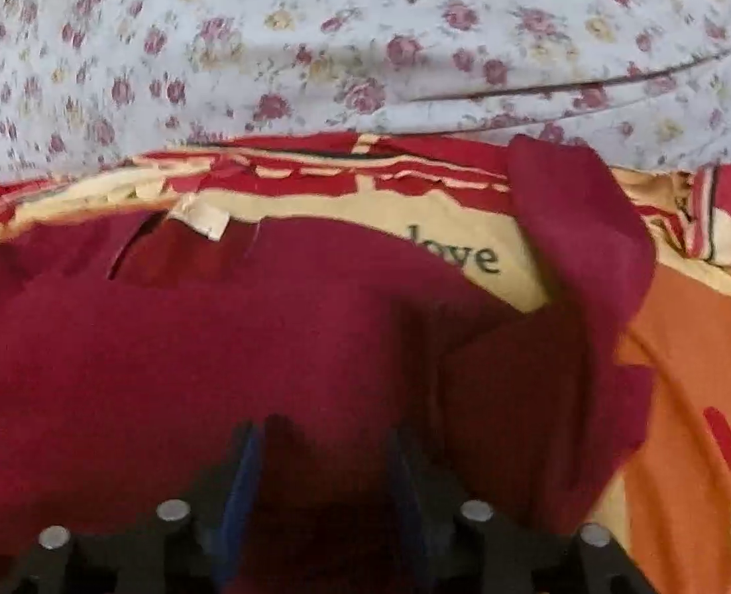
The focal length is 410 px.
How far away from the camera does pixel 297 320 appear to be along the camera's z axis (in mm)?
157

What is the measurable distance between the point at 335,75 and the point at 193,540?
309mm

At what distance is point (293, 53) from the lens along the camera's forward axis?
0.273m

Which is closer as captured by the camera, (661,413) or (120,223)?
(661,413)

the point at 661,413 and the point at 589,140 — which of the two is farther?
the point at 589,140

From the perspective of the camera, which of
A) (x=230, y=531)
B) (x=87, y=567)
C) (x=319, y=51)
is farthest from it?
(x=319, y=51)

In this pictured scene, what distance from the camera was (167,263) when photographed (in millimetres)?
204

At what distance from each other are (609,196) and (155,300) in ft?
0.930

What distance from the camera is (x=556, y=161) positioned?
265mm

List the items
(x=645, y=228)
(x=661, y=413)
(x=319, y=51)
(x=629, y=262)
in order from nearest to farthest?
(x=661, y=413), (x=629, y=262), (x=645, y=228), (x=319, y=51)

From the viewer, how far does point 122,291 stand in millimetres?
181

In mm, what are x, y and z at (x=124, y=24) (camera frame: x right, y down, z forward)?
(-222, -276, 279)

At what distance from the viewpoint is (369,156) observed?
0.288m

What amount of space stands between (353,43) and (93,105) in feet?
0.877

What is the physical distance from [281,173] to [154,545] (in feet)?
0.887

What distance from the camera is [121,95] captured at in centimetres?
30.4

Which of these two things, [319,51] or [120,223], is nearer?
[120,223]

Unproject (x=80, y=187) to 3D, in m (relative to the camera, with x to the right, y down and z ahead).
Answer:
(-0.280, -0.117, 0.323)

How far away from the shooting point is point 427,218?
23.7cm

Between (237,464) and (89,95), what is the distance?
41.0cm

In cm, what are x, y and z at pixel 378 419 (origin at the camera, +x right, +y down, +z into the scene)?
(0.5, 4.1, 13.3)

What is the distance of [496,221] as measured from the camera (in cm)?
23.5

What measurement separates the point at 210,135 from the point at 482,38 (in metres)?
0.242
